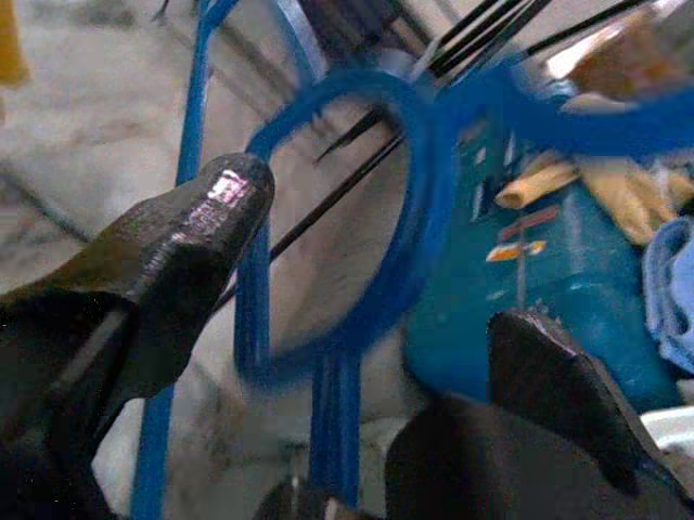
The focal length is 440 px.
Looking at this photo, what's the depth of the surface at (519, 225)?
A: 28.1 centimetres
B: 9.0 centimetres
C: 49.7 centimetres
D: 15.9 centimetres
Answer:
C
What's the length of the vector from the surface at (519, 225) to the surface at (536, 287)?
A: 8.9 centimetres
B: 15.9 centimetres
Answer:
A
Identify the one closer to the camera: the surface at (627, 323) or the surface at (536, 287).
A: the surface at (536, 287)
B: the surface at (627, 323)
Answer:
B
